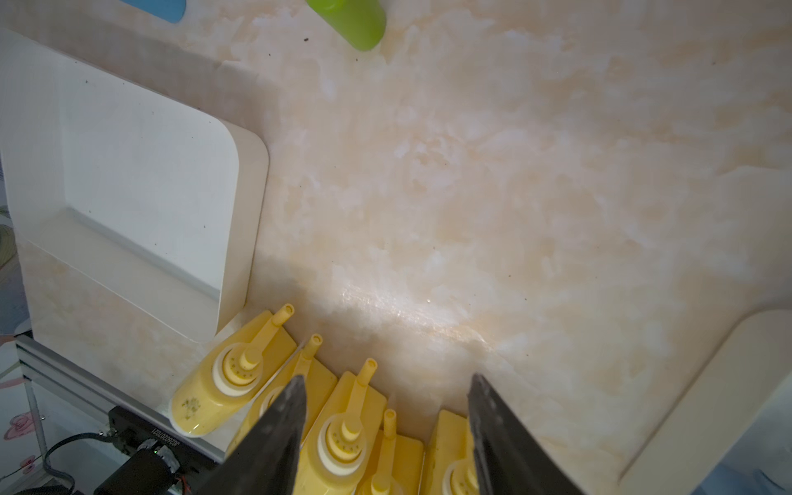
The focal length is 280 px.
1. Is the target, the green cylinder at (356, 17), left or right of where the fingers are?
Left.
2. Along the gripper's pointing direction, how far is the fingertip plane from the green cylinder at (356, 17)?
13.0 centimeters.
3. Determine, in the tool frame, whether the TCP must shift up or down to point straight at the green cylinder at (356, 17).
Up.
